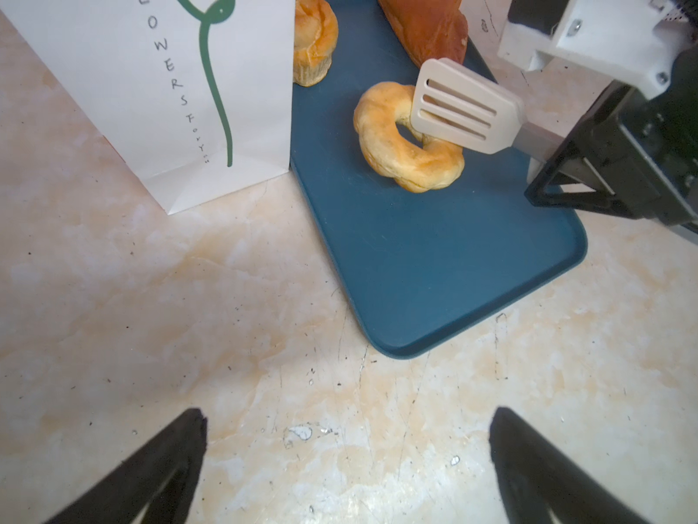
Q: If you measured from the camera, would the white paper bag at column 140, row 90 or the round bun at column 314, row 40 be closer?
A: the white paper bag
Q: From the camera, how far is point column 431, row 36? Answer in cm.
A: 31.0cm
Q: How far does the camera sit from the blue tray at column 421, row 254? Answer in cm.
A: 27.8cm
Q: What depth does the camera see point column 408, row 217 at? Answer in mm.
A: 286mm
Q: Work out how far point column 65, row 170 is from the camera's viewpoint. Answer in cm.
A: 23.7cm
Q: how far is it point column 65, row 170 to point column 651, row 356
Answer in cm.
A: 57.1cm
